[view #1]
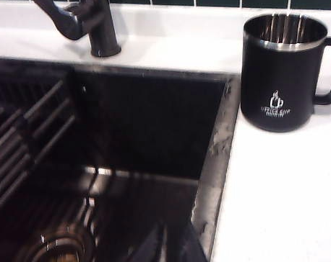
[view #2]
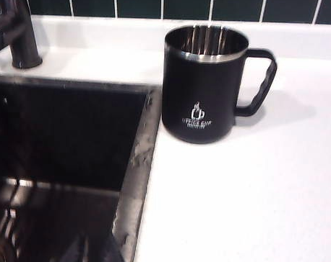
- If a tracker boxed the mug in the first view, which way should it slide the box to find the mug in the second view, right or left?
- Left
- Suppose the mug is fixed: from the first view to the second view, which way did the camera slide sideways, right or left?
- Right
